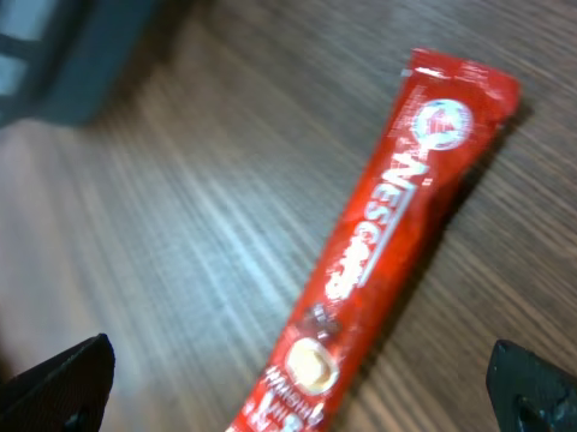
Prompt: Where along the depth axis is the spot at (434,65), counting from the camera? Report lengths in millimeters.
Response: 111 mm.

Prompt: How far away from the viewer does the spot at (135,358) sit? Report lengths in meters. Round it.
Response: 0.19 m.

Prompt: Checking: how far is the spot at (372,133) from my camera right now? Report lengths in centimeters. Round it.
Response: 13 cm.

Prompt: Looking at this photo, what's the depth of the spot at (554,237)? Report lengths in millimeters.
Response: 101 mm.

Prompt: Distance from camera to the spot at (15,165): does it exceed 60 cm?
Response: No.

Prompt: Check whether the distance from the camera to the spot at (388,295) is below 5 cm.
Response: No.

